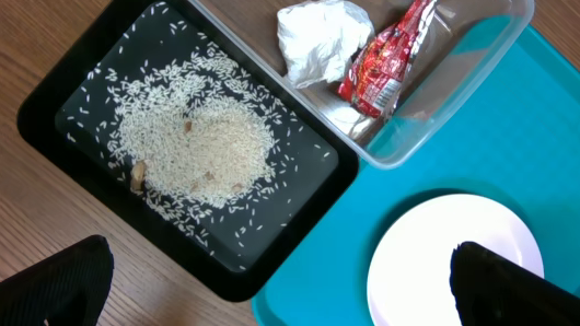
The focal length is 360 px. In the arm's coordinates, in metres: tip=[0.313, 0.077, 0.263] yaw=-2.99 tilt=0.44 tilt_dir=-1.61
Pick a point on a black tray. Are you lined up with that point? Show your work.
Black tray: pixel (234, 281)
Going straight down, the gripper lands at: (259, 157)
Gap right in the picture ≈ -0.023 m
Gap up in the picture ≈ -0.125 m
Picture right, in the arm's axes = (cos(yaw), sin(yaw)) = (cos(-2.99), sin(-2.99)) = (-0.989, -0.151)
Picture up, in the arm's axes = (-sin(yaw), cos(yaw)) = (0.151, -0.989)
Move = gap right × picture right + gap up × picture up = -0.023 × (-0.989, -0.151) + (-0.125) × (0.151, -0.989) = (0.004, 0.127) m
Goal = tip + move = (0.313, 0.077) + (0.004, 0.127) = (0.317, 0.204) m
Distance to move = √(0.004² + 0.127²) = 0.127 m
Lined up (within 0.02 m)? 0.127 ≥ 0.02, so no
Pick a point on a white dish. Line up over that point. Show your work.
White dish: pixel (451, 220)
Going straight down, the gripper lands at: (259, 157)
Gap right in the picture ≈ 0.203 m
Gap up in the picture ≈ -0.064 m
Picture right, in the arm's axes = (cos(yaw), sin(yaw)) = (cos(-2.99), sin(-2.99)) = (-0.989, -0.151)
Picture up, in the arm's axes = (-sin(yaw), cos(yaw)) = (0.151, -0.989)
Move = gap right × picture right + gap up × picture up = 0.203 × (-0.989, -0.151) + (-0.064) × (0.151, -0.989) = (-0.210, 0.033) m
Goal = tip + move = (0.313, 0.077) + (-0.210, 0.033) = (0.103, 0.110) m
Distance to move = √((-0.210)² + 0.033²) = 0.213 m
Lined up to begin with (within 0.02 m)? 0.213 ≥ 0.02, so no
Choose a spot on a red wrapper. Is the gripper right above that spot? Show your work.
Red wrapper: pixel (371, 85)
Going straight down, the gripper lands at: (259, 157)
Gap right in the picture ≈ 0.105 m
Gap up in the picture ≈ 0.072 m
Picture right, in the arm's axes = (cos(yaw), sin(yaw)) = (cos(-2.99), sin(-2.99)) = (-0.989, -0.151)
Picture up, in the arm's axes = (-sin(yaw), cos(yaw)) = (0.151, -0.989)
Move = gap right × picture right + gap up × picture up = 0.105 × (-0.989, -0.151) + 0.072 × (0.151, -0.989) = (-0.093, -0.087) m
Goal = tip + move = (0.313, 0.077) + (-0.093, -0.087) = (0.220, -0.010) m
Distance to move = √((-0.093)² + (-0.087)²) = 0.127 m
Lined up (within 0.02 m)? 0.127 ≥ 0.02, so no
